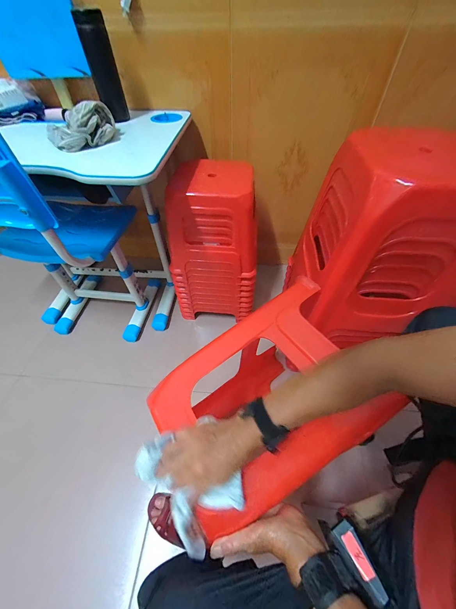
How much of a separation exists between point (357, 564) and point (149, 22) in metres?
1.128

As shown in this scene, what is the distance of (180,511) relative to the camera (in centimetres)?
32.7

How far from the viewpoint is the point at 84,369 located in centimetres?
91.0

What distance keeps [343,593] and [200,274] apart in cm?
73.7

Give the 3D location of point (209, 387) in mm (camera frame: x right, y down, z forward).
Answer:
(-67, 295, 845)

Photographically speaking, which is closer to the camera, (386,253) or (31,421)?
(386,253)

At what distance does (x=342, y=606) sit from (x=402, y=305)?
0.576 metres

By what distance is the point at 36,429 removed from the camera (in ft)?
2.586

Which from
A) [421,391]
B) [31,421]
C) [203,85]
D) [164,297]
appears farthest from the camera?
[164,297]

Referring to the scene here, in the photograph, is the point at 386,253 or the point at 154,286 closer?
the point at 386,253

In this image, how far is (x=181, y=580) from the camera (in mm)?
292

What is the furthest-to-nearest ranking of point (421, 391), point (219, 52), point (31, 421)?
point (31, 421) > point (219, 52) > point (421, 391)

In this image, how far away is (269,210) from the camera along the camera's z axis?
40.01 inches

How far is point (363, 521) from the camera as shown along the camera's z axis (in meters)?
0.382

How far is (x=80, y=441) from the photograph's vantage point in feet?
2.610

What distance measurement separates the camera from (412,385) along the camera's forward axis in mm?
247

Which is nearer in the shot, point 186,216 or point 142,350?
point 186,216

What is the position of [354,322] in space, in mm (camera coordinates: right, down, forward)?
(348, 49, 654)

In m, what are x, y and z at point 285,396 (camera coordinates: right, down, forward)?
(0.077, 0.122, 0.318)

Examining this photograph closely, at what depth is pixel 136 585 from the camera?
1.907ft

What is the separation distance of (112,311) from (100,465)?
1.868ft

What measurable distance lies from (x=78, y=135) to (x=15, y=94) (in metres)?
0.376

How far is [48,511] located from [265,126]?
4.885 feet
